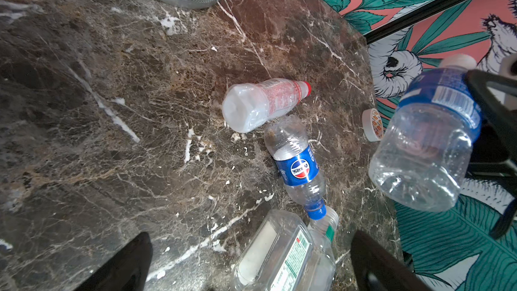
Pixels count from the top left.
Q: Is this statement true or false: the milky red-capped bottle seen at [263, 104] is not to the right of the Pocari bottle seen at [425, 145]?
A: true
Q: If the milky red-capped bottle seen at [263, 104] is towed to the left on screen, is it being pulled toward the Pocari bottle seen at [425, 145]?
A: no
